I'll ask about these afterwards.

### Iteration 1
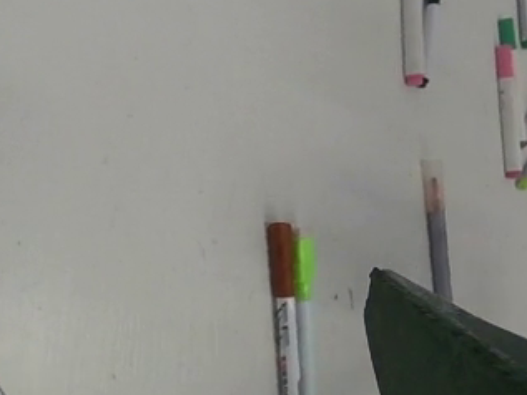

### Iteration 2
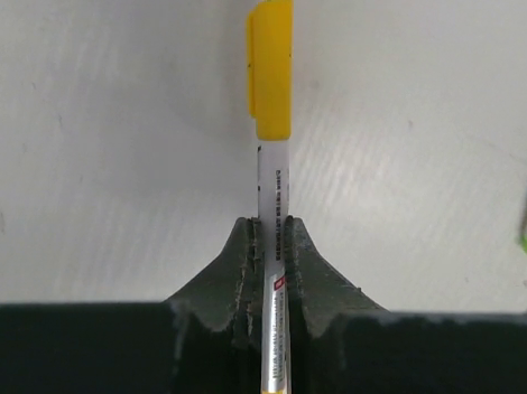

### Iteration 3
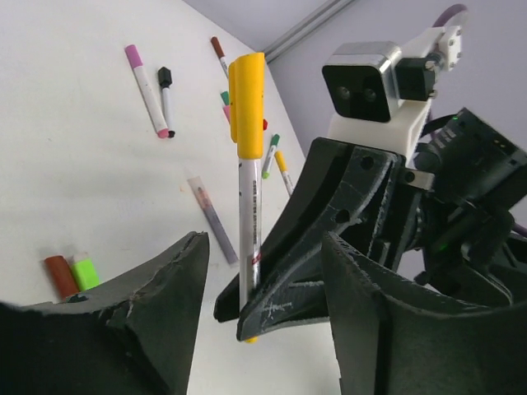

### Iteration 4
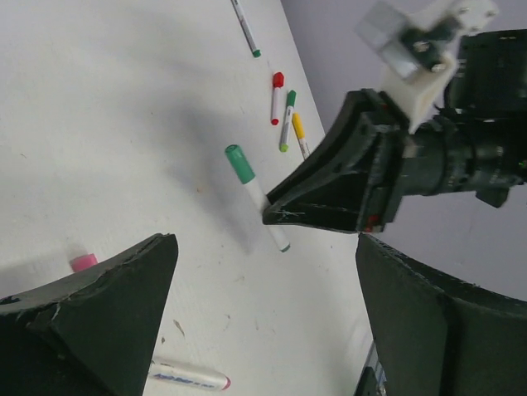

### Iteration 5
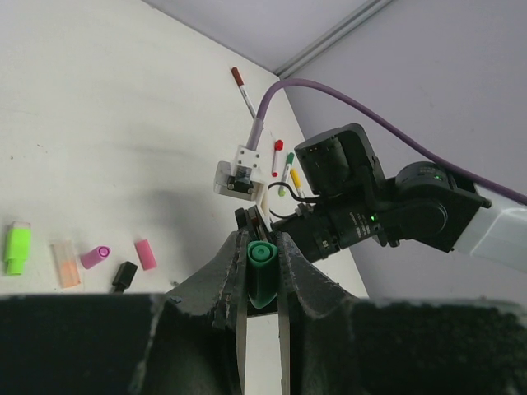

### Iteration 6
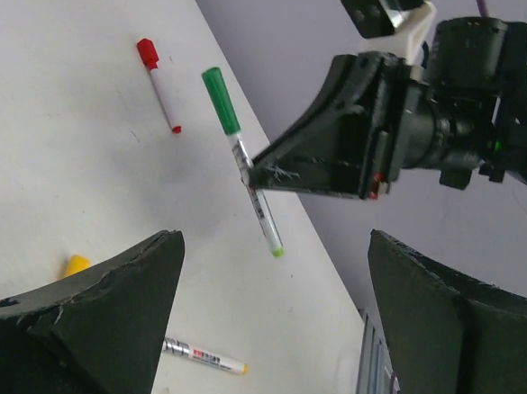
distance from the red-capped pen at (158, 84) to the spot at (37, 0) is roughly 121mm
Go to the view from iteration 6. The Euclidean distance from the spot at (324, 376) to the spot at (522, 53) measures 386mm.
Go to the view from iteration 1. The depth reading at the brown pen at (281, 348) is 366mm.
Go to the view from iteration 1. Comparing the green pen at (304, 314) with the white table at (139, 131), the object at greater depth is the green pen.
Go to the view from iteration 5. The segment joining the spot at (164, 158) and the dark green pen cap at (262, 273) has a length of 332mm.
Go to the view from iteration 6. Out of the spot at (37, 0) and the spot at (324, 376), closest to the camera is the spot at (37, 0).
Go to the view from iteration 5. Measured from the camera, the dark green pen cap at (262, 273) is 119mm away.
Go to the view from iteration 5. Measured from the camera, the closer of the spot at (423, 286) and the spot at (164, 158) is the spot at (164, 158).
